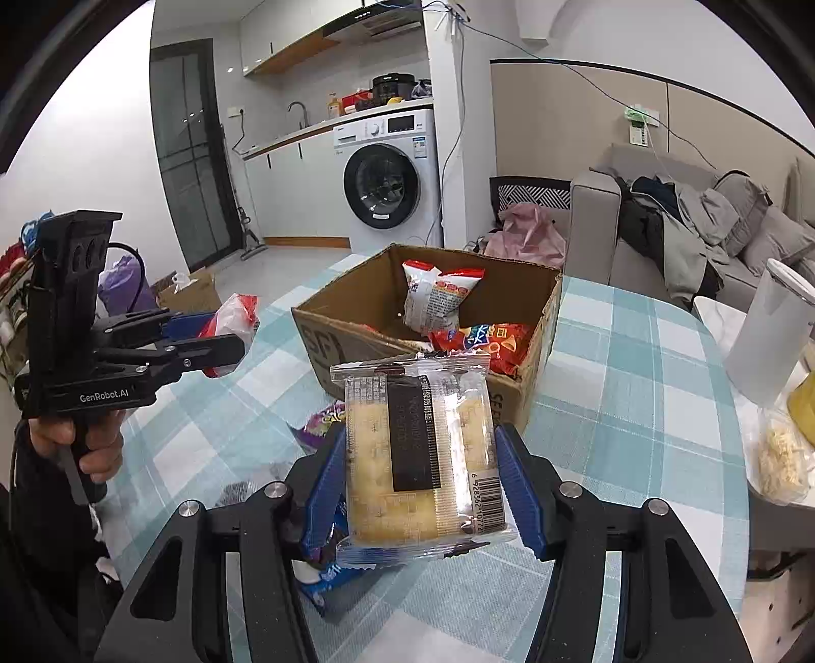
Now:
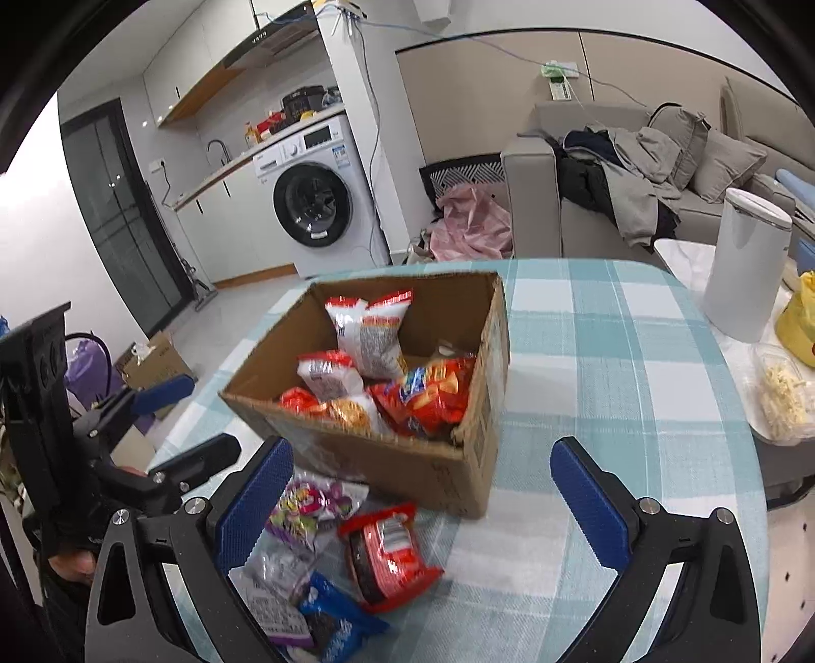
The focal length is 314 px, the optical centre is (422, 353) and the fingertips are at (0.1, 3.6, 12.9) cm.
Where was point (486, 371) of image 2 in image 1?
[543, 337]
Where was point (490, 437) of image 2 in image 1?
[530, 399]
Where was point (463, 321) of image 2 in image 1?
[520, 303]
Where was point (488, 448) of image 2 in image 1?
[527, 406]
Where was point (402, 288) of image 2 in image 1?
[475, 266]
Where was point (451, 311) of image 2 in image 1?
[512, 293]
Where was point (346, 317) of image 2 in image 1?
[420, 277]
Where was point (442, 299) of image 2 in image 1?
[508, 282]
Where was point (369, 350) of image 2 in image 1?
[434, 309]
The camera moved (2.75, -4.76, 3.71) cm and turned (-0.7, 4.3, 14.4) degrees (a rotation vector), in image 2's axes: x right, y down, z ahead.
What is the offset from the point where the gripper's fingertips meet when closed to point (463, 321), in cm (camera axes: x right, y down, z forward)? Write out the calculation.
Same point in image 1: (520, 303)
Lens distortion: small
Without the rotation = (520, 303) rotated by (0.7, -4.3, -14.4) degrees = (480, 281)
Shift in y = 281 - 321 = -40 px
Pixels from centre = 281 - 353 = -72 px
Depth = (focal length * move down - pixels from centre * move ahead) / shift = (314 * (-4.76) - (-72) * 3.71) / (-40) = (-1494.64 - (-267.12)) / (-40) = -1227.52 / (-40) = 30.7 cm
Right of the camera = (x - centre x) * depth / focal length = (463 - 422) * 30.7 / 314 = 4.0 cm
Down from the camera = (y - centre y) * depth / focal length = (321 - 353) * 30.7 / 314 = -3.1 cm
From the fingertips = (right, down, depth) - fingertips = (4.0, -3.1, 30.7) - (0.1, 3.6, 12.9) = (3.9, -6.7, 17.8) cm
Would the fingertips close on that exact spot? no
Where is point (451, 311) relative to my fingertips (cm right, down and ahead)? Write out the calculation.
Same point in image 1: (512, 293)
Lens distortion: too large to triangulate
Depth: about 30.6 cm
Right of the camera = (x - centre x) * depth / focal length = (451 - 422) * 30.6 / 314 = 2.8 cm
Down from the camera = (y - centre y) * depth / focal length = (311 - 353) * 30.6 / 314 = -4.1 cm
From the fingertips = (right, down, depth) - fingertips = (2.8, -4.1, 30.6) - (0.1, 3.6, 12.9) = (2.7, -7.7, 17.7) cm
Would the fingertips close on that exact spot? no
